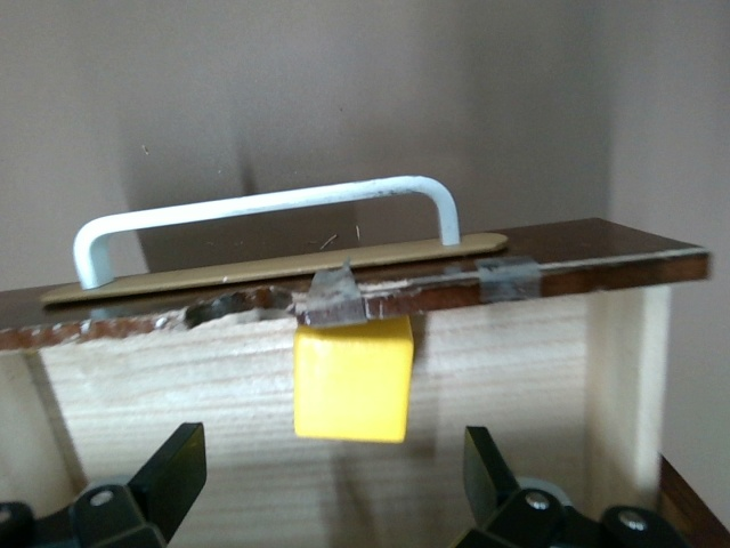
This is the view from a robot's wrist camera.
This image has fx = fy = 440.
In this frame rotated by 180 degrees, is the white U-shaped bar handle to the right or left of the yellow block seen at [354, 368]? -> Right.
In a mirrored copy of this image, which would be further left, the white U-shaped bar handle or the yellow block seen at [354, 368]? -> The yellow block.
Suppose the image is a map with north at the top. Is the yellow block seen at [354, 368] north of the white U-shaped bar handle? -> No.
